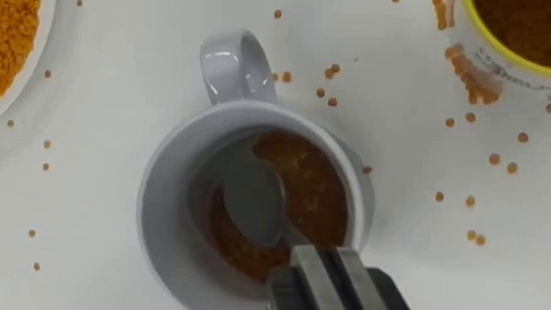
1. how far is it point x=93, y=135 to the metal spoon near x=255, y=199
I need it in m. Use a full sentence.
The 3D distance between point x=93, y=135 and the metal spoon near x=255, y=199 comes to 0.102 metres.
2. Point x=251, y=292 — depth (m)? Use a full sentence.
Point x=251, y=292 is at a depth of 0.301 metres.
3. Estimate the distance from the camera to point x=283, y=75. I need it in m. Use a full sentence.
The camera is separated from point x=283, y=75 by 0.356 metres.
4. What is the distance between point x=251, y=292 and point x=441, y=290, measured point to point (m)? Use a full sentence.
The distance separating point x=251, y=292 and point x=441, y=290 is roughly 0.098 metres.
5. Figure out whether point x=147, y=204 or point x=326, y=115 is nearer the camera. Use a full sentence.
When point x=326, y=115 and point x=147, y=204 are compared by distance to the camera, the closer is point x=147, y=204.
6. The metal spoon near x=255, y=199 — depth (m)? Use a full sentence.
The range from the camera to the metal spoon near x=255, y=199 is 0.344 metres.
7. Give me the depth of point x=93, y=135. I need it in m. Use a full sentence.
The photo places point x=93, y=135 at a depth of 0.374 metres.
